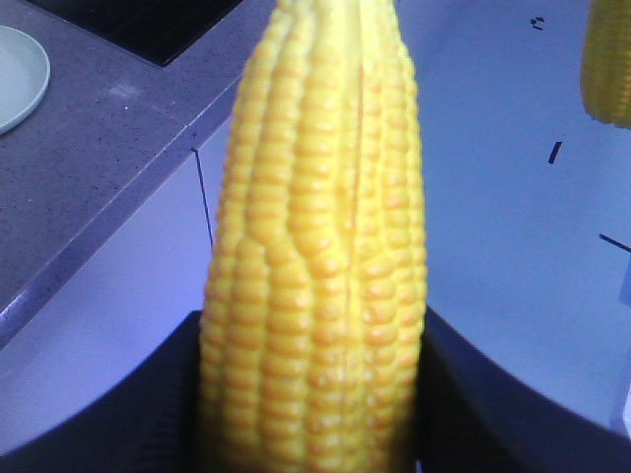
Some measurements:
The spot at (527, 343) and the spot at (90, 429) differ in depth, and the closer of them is the spot at (90, 429).
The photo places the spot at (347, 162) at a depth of 8.8 cm.
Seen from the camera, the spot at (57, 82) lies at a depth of 60.4 cm.
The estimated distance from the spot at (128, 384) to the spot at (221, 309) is 1.9 cm.
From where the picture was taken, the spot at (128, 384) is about 8.3 cm away.
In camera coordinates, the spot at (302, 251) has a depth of 8.5 cm.
